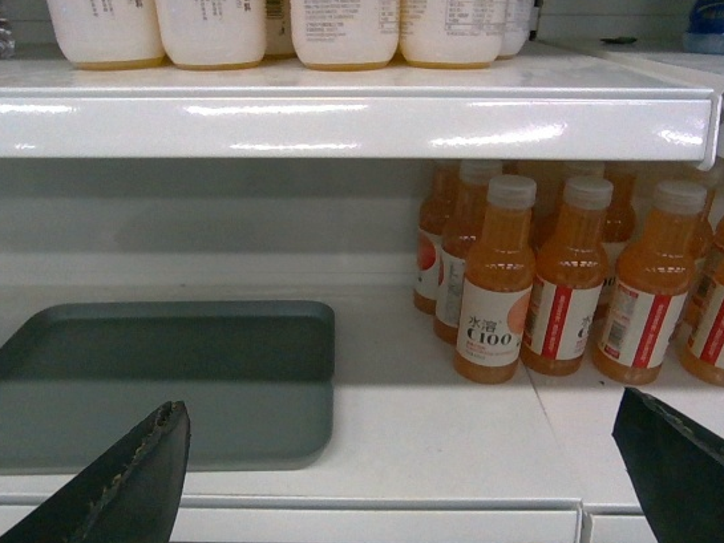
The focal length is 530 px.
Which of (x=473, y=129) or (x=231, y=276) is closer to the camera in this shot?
(x=473, y=129)

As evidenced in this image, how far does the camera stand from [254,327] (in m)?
0.597

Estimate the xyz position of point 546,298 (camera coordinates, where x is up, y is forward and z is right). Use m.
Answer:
(-0.025, 0.501, 0.172)

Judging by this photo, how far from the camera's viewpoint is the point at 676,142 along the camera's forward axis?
10.26 inches

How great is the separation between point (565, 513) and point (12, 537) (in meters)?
0.408

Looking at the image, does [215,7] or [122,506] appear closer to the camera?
[122,506]

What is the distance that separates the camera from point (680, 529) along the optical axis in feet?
0.270

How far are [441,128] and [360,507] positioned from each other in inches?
11.07

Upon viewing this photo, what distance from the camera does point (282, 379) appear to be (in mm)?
514

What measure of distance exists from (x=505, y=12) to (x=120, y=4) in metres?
0.220

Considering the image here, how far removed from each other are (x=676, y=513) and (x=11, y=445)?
1.640 feet

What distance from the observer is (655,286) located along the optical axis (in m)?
0.478

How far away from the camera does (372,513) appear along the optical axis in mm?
385

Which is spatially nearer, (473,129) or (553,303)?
(473,129)

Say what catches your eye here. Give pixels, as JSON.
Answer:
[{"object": "tray", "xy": [142, 377]}]

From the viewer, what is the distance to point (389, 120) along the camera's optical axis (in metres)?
0.252

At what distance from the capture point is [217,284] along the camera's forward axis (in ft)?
2.250

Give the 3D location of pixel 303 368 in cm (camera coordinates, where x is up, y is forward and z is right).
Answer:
(-9.7, 53.1, -5.8)
